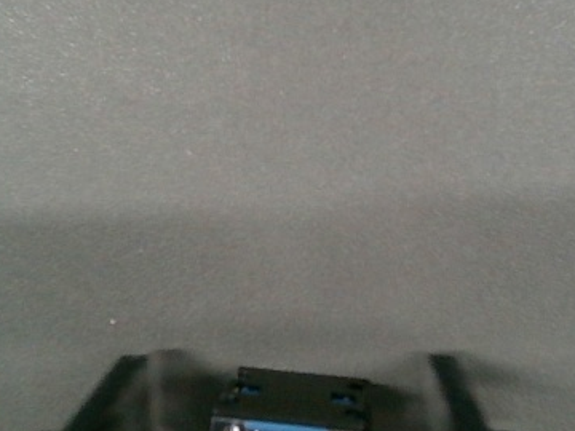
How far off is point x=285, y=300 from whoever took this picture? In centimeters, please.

about 15.9 cm

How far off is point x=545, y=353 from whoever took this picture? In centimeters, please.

about 15.3 cm

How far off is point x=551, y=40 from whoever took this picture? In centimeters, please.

about 14.3 cm

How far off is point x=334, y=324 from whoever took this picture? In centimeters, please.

about 15.8 cm

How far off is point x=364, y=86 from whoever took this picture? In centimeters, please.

about 14.9 cm

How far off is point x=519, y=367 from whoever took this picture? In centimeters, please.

about 15.5 cm

